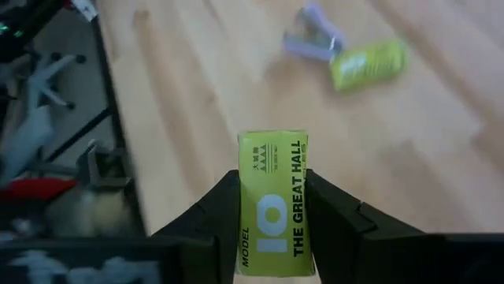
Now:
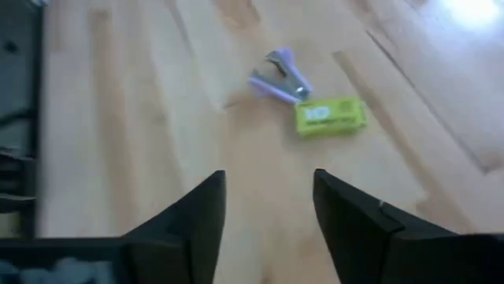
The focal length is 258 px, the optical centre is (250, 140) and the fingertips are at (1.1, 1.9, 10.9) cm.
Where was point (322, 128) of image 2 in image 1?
[360, 78]
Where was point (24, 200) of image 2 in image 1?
[124, 185]
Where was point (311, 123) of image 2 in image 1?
[348, 76]
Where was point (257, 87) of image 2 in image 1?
[291, 49]
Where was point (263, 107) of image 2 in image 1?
[300, 68]
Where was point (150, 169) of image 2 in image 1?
[211, 144]
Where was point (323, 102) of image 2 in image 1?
[358, 53]
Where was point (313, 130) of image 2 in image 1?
[351, 82]
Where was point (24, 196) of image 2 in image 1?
[124, 180]
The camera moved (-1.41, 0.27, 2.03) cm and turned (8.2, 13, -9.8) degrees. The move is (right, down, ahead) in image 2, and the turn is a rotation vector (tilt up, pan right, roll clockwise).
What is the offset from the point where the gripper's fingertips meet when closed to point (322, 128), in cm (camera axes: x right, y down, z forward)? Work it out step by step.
Match in image 1: (360, 78)
Lens distortion: small
Corrected for the turn = (360, 78) rotated by (-8.2, -13, 9.8) degrees = (300, 132)
Disparity in x = 300 - 322 = -22 px
Pixels from centre = 300 - 250 = 50 px
Depth = (focal length · move right - pixels from centre · move ahead) / disparity = (258 · (-1.41) - 50 · 2.03) / (-22) = (-363.78 - 101.5) / (-22) = -465.28 / (-22) = 21.1 cm
Right of the camera = (x - centre x) · depth / focal length = (322 - 250) · 21.1 / 258 = 5.9 cm
Down from the camera = (y - centre y) · depth / focal length = (128 - 140) · 21.1 / 258 = -1.0 cm
From the fingertips = (right, down, depth) - fingertips = (5.9, -1.0, 21.1) - (1.1, 1.9, 10.9) = (4.8, -2.9, 10.2) cm
Would the fingertips close on that exact spot? no
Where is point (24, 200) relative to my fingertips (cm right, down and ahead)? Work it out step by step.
Match in image 1: (124, 185)
Lens distortion: small
Corrected for the turn = (124, 185) rotated by (-8.2, -13, 9.8) degrees = (24, 202)
Disparity in y = 202 - 200 = 2 px, too small to triangulate
Depth by eye ≈ 24.5 cm
Right of the camera ≈ -21.8 cm
Down from the camera ≈ 5.8 cm
From the fingertips = (right, down, depth) - fingertips = (-21.8, 5.8, 24.5) - (1.1, 1.9, 10.9) = (-22.9, 3.9, 13.6) cm
Would the fingertips close on that exact spot? no
